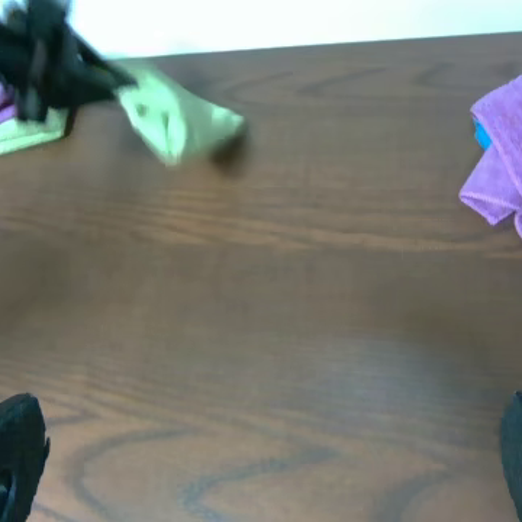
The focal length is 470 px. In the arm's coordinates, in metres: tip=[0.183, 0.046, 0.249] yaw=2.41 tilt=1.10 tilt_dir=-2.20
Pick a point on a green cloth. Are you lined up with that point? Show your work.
Green cloth: pixel (184, 125)
Spot straight below the gripper: below the image
Offset right in the image ≈ -0.112 m
Offset up in the image ≈ 0.335 m
Image right, in the arm's axes = (cos(yaw), sin(yaw)) = (cos(2.41), sin(2.41)) = (-0.744, 0.668)
Image up, in the arm's axes = (-sin(yaw), cos(yaw)) = (-0.668, -0.744)
Move = offset right · image right + offset up · image up = -0.112 · (-0.744, 0.668) + 0.335 · (-0.668, -0.744) = (-0.140, -0.324) m
New position = tip + move = (0.183, 0.046) + (-0.140, -0.324) = (0.043, -0.278) m
Length of the move = √((-0.140)² + (-0.324)²) = 0.353 m
Lined up (within 0.02 m)? 0.353 ≥ 0.02, so no
